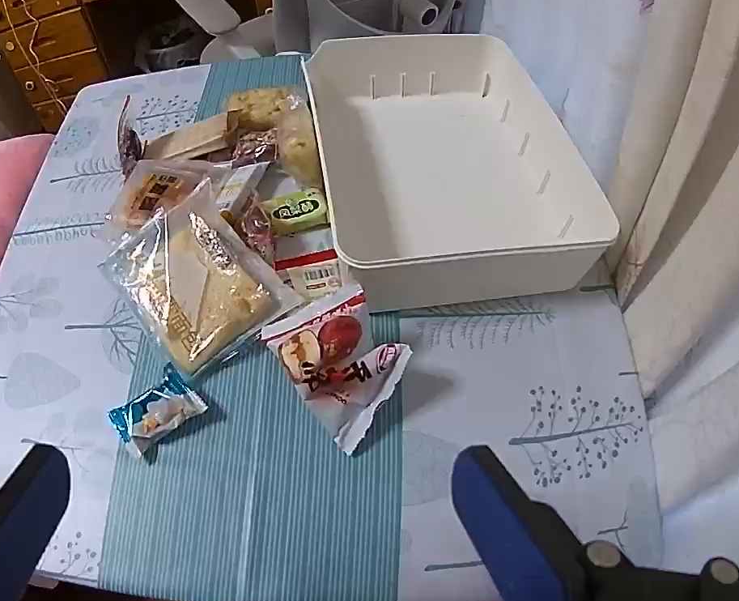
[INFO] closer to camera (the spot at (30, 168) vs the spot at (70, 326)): the spot at (70, 326)
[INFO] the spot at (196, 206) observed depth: 420 millimeters
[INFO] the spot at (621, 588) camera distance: 72 millimeters
